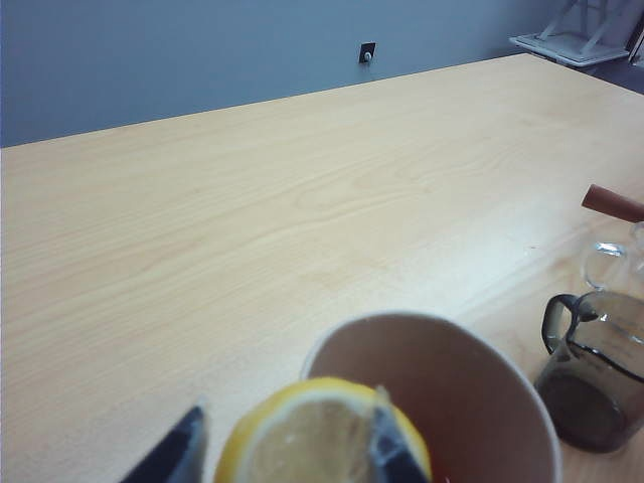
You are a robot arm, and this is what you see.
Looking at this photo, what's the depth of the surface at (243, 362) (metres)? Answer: around 0.247 metres
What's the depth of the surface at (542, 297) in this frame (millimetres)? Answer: around 323 millimetres
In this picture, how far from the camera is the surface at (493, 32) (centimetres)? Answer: around 270.0 centimetres
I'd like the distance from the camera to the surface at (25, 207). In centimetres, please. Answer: around 32.4 centimetres
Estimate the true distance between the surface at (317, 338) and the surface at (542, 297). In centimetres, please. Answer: around 16.8 centimetres
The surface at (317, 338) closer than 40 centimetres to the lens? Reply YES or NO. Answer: YES
